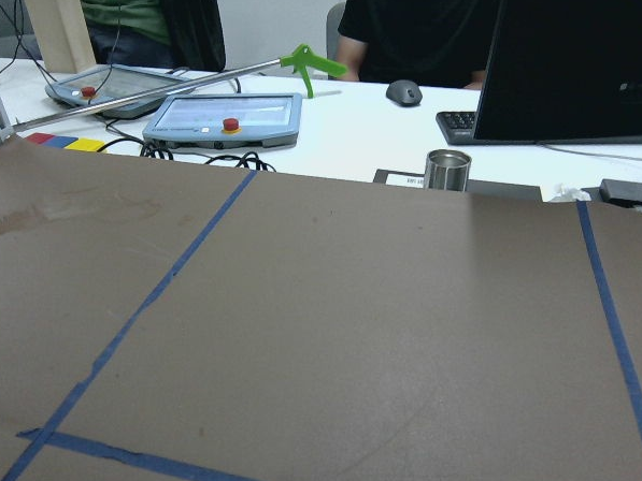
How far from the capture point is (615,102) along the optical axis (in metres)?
0.619

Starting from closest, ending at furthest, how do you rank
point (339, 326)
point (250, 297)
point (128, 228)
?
point (339, 326) → point (250, 297) → point (128, 228)

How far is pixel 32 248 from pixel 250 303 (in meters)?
0.249

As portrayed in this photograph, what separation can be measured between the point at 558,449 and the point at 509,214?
293mm

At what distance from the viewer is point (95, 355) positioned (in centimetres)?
39.9

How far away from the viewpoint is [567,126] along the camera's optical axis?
63.5cm

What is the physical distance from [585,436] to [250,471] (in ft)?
0.738

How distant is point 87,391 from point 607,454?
1.193 ft

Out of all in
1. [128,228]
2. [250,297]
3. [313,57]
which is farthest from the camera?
[313,57]

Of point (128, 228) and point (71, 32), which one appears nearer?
point (128, 228)

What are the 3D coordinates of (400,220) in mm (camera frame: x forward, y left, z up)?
(553, -89, 22)

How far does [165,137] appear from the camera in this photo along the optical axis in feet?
3.027

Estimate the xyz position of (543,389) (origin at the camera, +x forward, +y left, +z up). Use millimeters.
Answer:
(367, -165, -110)

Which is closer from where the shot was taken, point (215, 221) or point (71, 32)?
point (215, 221)

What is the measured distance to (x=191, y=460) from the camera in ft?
1.069

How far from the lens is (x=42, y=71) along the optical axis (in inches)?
53.32

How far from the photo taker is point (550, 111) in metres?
0.620

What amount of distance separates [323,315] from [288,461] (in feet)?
0.445

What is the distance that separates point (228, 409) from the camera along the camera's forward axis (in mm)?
357

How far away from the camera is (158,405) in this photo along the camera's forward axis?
36.0 cm

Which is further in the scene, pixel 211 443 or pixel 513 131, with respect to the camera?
pixel 513 131

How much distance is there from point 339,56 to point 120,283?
1.185 metres

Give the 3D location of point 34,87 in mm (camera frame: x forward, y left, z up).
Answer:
(1253, 719, 386)
